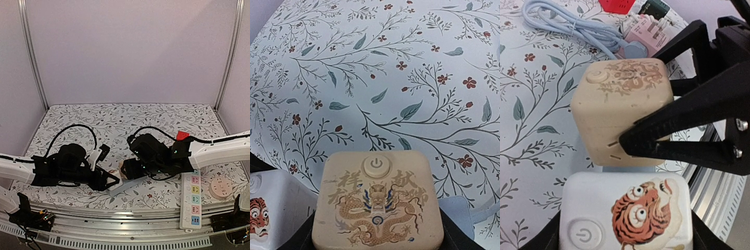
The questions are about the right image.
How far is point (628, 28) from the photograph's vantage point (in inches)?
10.50

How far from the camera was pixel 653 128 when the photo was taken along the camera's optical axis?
82 mm

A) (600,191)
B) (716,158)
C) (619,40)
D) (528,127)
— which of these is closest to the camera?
(600,191)

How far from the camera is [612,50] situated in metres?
0.278

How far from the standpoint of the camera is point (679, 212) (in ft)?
0.210

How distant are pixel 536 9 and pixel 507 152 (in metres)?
0.266

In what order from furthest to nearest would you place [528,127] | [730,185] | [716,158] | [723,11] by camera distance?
[723,11]
[730,185]
[528,127]
[716,158]

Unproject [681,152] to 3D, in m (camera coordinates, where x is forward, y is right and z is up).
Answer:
(0.093, 0.031, -0.015)

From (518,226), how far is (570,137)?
0.118m

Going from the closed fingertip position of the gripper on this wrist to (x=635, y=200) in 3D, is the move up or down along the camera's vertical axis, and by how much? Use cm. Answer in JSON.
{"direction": "up", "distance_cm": 2.1}

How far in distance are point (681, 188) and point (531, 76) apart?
0.223 meters

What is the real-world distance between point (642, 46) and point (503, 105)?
21.5 cm

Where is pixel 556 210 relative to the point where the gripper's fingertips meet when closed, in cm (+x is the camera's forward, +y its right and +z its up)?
(7.1, -7.3, -3.9)

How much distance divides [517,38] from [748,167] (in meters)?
0.312

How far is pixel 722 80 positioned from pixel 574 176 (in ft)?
0.246

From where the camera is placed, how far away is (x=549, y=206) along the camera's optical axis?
163 mm

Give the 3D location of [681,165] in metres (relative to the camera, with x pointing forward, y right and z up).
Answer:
(0.264, 0.088, -0.063)

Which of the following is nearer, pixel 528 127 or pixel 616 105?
pixel 616 105

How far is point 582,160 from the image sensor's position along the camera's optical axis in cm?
20.0

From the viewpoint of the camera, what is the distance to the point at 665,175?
73mm

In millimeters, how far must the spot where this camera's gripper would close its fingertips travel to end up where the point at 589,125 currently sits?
55

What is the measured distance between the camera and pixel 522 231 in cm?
13.8

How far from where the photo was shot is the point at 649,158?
111 mm

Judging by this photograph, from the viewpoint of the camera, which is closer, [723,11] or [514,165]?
[514,165]

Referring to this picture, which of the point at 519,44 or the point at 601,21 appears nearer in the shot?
the point at 519,44

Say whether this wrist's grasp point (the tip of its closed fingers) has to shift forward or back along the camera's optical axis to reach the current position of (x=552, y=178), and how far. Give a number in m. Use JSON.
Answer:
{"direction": "forward", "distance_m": 0.083}

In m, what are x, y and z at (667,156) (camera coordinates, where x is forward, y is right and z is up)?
(0.095, 0.023, -0.017)
